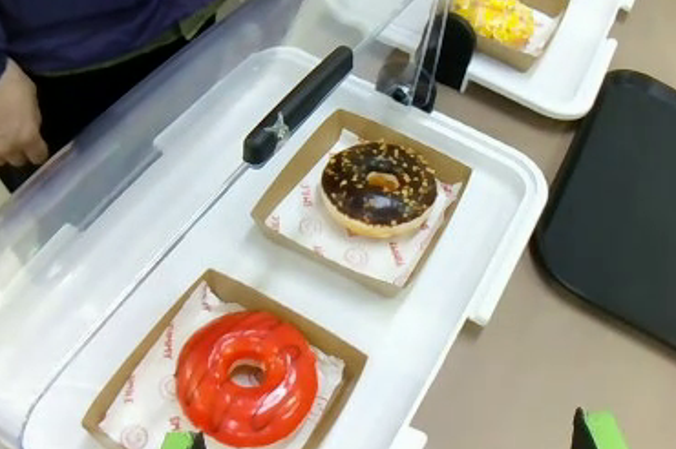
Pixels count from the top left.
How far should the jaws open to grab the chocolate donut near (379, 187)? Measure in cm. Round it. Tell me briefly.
About 9 centimetres across.
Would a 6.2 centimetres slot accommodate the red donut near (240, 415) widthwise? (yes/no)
no
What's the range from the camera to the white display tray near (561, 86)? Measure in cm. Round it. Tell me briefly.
About 66 centimetres from the camera.
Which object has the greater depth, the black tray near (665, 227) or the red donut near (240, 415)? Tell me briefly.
Looks like the black tray.
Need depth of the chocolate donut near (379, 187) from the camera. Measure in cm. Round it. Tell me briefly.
52 centimetres or so.
